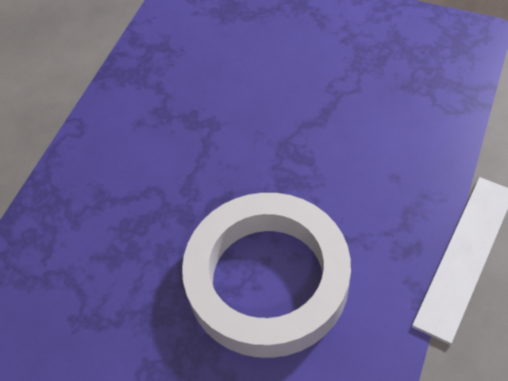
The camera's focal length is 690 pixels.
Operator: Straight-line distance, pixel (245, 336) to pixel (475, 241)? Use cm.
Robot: 17.4
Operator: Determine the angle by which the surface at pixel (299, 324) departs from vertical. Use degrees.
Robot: 90
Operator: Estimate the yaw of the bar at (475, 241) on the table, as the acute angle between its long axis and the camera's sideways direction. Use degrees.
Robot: 61
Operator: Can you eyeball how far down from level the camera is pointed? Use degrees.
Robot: 57
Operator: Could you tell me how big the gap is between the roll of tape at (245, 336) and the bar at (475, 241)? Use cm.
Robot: 4.5
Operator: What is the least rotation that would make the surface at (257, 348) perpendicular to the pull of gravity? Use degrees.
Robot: 89
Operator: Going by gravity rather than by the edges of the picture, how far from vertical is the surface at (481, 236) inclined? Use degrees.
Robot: 90
